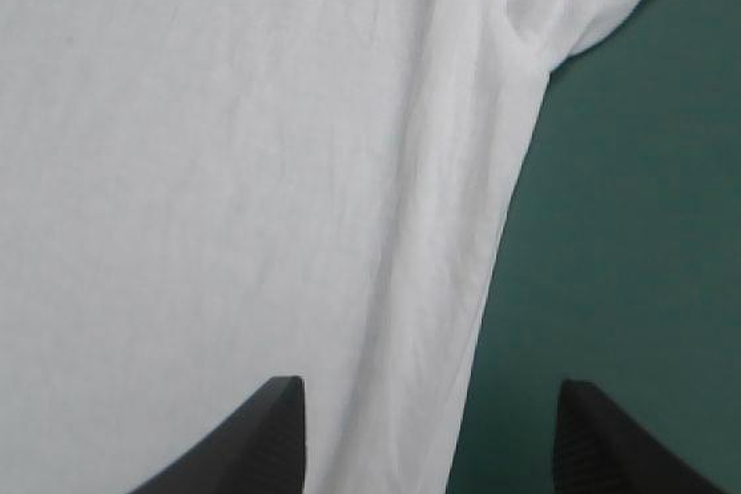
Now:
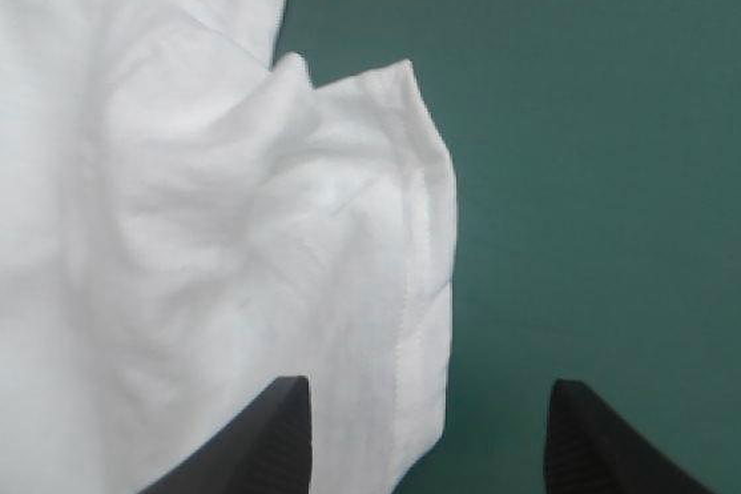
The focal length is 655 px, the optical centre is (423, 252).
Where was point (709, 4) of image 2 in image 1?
out of view
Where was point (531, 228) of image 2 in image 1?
[731, 461]
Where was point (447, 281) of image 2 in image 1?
out of view
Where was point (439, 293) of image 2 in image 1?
out of view
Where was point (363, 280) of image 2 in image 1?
hidden
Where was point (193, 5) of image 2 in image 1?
[433, 204]
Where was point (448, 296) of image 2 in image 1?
out of view
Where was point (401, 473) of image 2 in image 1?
out of view
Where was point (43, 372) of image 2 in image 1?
out of view
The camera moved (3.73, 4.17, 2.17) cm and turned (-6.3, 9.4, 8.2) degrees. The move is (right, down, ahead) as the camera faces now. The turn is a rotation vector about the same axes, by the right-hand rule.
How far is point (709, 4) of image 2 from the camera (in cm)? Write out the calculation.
Same point in image 1: out of view, so can't triangulate
Depth by eye ≈ 24.9 cm
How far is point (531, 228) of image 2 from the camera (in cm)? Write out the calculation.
Same point in image 1: (731, 461)
Lens distortion: small
Corrected for the turn = (731, 461) rotated by (6.3, -9.4, -8.2) degrees = (622, 340)
Parallax in y = 340 - 228 = 112 px
Pixels from centre = 340 - 252 = 88 px
Depth = (focal length * move down - pixels from centre * move ahead) / parallax = (655 * 4.17 - 88 * 2.17) / 112 = (2731.35 - 190.96) / 112 = 2540.39 / 112 = 22.7 cm
